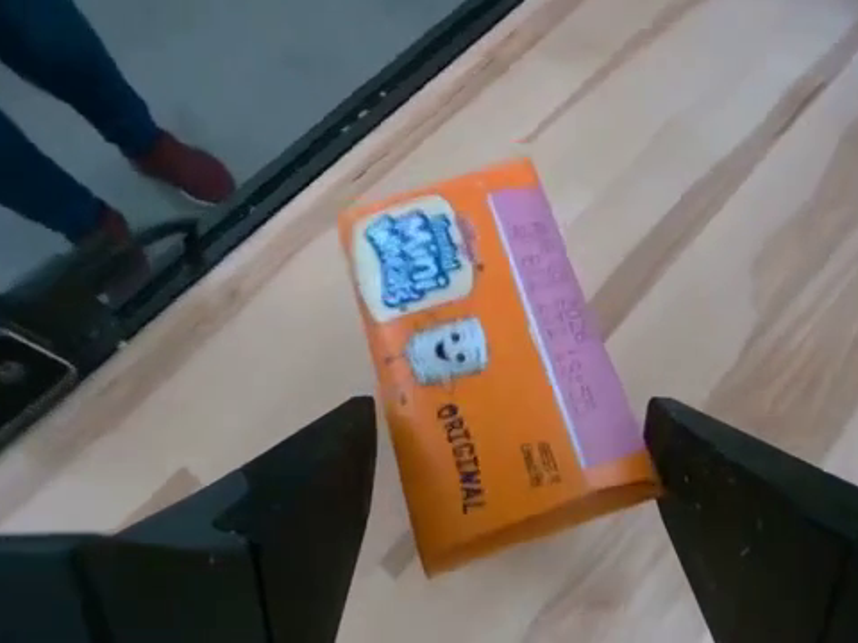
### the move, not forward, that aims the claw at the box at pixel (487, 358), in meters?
Left 0.006 m and up 0.016 m.

